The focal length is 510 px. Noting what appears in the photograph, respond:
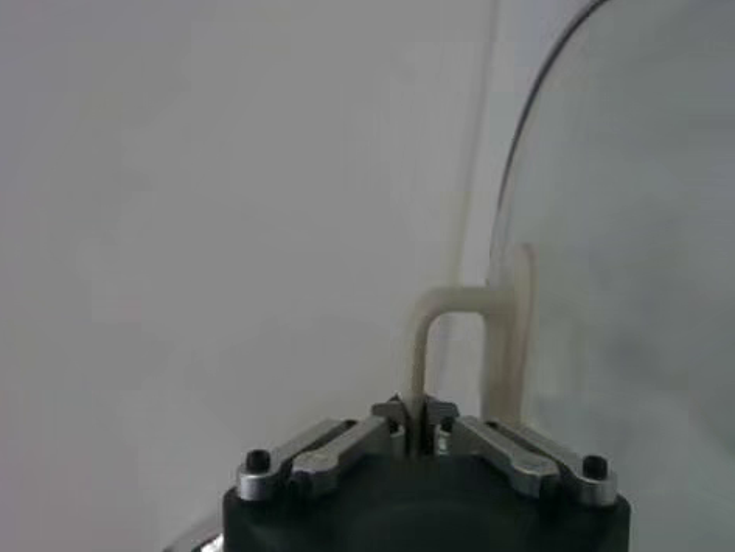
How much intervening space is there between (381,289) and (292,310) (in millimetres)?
97

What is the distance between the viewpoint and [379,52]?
1.567 ft

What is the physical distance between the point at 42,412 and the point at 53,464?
66 millimetres

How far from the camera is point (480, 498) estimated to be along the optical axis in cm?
14.5

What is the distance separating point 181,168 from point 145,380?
0.766 ft

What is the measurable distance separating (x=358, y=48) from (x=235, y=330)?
1.013ft

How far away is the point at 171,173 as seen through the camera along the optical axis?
1.652 ft

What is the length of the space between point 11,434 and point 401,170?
0.51 metres

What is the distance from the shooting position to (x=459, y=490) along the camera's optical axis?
150mm

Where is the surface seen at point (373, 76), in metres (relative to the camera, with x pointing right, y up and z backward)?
(0.006, 0.187, -0.484)

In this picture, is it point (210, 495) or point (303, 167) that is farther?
point (210, 495)

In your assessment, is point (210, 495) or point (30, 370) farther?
point (210, 495)

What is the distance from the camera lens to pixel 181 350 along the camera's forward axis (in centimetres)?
55.7

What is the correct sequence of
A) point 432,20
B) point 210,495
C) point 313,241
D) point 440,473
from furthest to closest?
point 210,495, point 313,241, point 432,20, point 440,473

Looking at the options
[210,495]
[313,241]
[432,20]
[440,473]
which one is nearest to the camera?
[440,473]

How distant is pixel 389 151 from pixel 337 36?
4.48 inches

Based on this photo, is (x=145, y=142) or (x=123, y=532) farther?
(x=123, y=532)

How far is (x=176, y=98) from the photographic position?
1.587ft

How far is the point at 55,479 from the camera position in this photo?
1.951 ft

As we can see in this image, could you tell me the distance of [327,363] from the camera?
56.8cm

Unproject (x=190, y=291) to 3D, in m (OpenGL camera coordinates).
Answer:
(-0.183, -0.016, -0.539)

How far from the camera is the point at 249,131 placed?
495 mm

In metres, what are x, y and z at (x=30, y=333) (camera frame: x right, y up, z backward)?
(-0.348, -0.060, -0.541)
